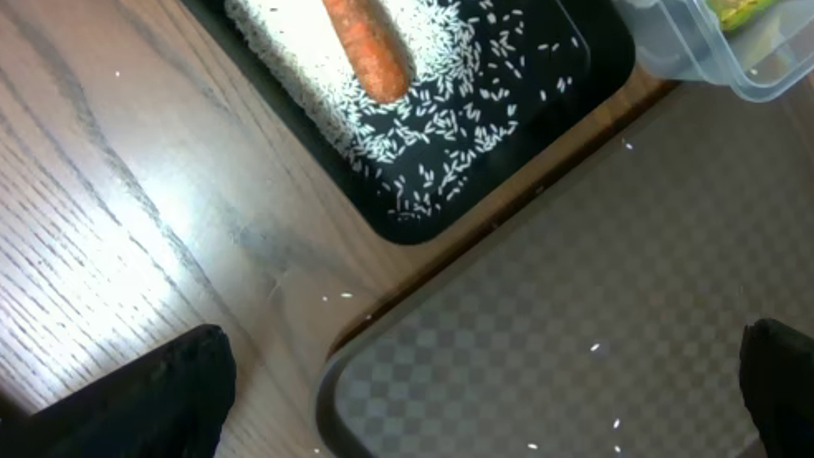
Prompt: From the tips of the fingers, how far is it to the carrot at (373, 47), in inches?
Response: 8.9 in

